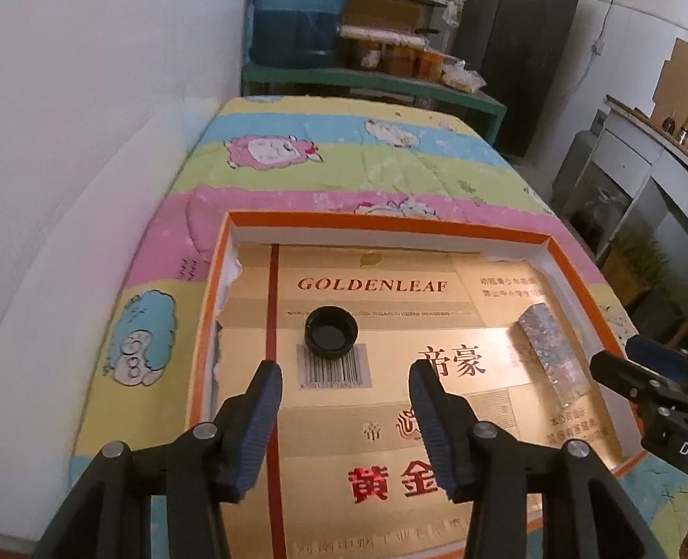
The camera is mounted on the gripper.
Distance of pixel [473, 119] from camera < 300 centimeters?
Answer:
Yes.
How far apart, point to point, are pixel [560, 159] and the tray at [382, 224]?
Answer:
218.2 centimeters.
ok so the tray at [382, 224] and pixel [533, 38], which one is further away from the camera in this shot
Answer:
Pixel [533, 38].
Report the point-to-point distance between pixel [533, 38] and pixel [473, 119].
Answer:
71.3 centimeters.
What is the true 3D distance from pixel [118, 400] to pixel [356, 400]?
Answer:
14.0 centimeters.
